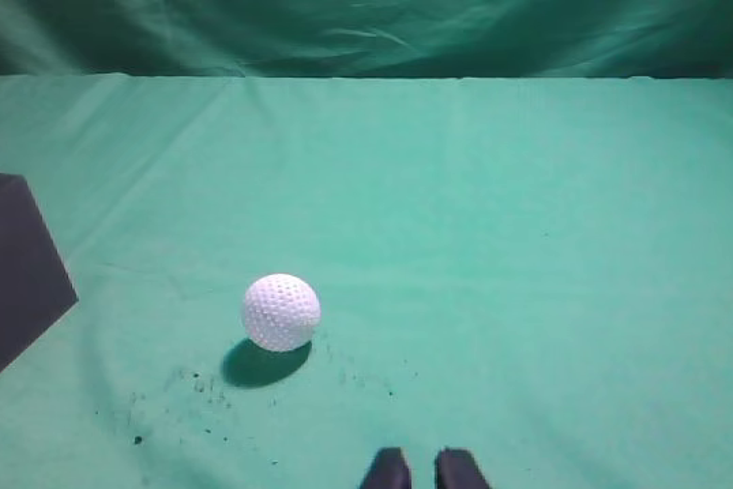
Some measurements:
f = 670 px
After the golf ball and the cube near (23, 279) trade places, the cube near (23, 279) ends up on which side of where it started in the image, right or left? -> Right.
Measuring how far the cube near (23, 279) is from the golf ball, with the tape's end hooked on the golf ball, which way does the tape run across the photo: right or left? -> Left.
